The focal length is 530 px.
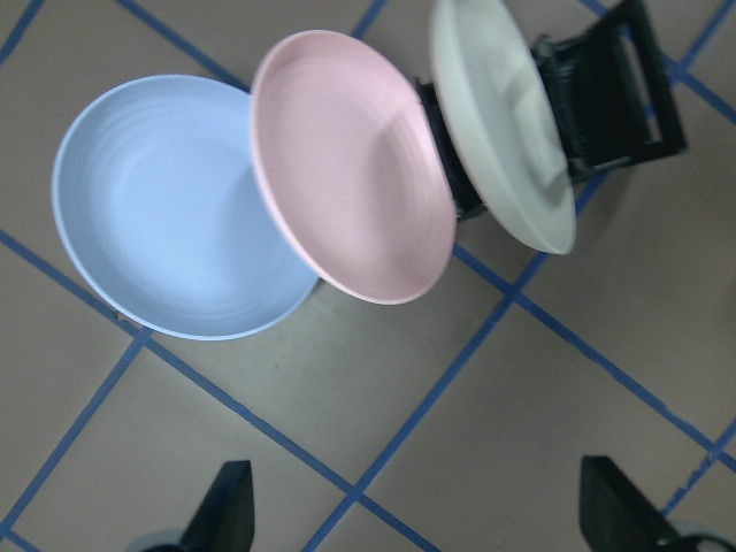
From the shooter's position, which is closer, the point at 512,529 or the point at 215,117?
the point at 215,117

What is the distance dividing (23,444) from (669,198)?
0.622m

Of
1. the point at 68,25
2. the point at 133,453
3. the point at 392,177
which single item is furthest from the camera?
the point at 133,453

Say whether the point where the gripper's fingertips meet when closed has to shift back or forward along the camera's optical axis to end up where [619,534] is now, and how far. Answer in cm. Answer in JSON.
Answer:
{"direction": "back", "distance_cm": 3.7}

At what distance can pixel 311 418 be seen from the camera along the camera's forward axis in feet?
1.609

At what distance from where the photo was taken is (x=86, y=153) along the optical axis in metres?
0.418

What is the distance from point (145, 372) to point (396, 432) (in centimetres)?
23.5

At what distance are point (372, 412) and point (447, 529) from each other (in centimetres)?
13.8

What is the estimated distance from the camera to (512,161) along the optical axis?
356 millimetres

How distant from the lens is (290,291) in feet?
1.443

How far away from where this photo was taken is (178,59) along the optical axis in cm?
44.3

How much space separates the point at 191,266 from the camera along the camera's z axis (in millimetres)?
449

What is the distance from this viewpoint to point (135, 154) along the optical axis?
0.435 m

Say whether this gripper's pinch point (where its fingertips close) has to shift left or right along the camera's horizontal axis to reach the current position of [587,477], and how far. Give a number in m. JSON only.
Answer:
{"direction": "right", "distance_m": 0.045}

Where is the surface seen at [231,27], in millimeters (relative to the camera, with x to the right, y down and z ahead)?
(-117, -206, 441)

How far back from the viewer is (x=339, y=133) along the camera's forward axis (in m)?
0.389

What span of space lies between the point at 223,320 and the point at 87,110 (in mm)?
191

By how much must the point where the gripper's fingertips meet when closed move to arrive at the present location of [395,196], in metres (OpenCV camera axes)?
(0.005, -0.119, 0.248)

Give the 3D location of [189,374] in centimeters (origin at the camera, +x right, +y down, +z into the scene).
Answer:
(-16.7, 9.0, 48.2)

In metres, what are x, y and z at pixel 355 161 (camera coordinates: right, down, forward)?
(-0.013, -0.084, 0.396)

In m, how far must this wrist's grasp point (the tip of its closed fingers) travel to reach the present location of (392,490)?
0.370

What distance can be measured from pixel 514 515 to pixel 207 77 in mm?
484

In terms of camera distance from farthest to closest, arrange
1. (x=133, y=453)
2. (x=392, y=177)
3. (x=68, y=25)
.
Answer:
(x=133, y=453) > (x=68, y=25) > (x=392, y=177)

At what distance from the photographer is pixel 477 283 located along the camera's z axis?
0.475 metres

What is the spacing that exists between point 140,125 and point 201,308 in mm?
155

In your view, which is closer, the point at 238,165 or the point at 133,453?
the point at 238,165

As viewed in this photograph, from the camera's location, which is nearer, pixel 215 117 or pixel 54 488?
pixel 215 117
